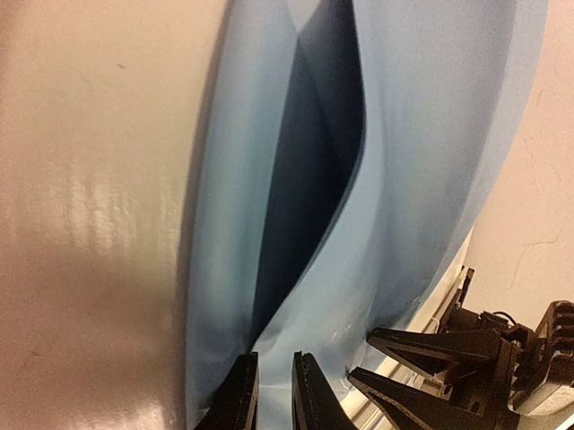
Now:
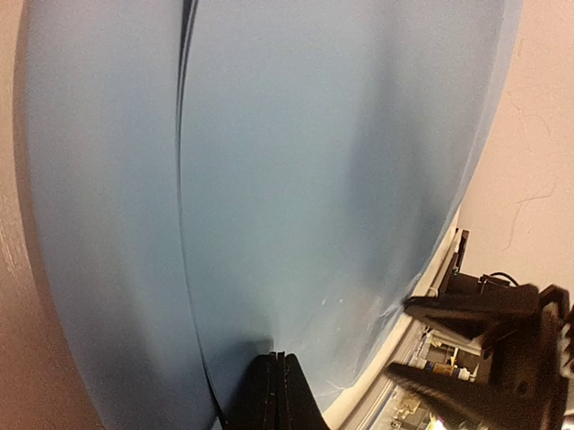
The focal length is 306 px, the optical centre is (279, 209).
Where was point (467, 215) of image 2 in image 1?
[474, 254]
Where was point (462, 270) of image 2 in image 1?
[464, 306]
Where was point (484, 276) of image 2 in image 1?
[485, 313]
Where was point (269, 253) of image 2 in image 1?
[332, 254]
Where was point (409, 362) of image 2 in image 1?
[406, 385]
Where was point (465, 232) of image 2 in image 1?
[470, 270]
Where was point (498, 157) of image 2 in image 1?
[508, 201]
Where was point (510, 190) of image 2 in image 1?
[517, 233]
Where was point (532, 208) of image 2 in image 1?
[536, 252]
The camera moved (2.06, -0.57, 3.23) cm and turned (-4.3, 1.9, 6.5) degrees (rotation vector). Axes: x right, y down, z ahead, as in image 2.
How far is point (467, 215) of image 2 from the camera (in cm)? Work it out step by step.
In image 1: (474, 254)
Lens distortion: too large to triangulate
Depth ≈ 63.1 cm
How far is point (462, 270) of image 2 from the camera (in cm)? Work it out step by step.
In image 1: (464, 306)
Lens distortion: too large to triangulate
Depth ≈ 66.7 cm
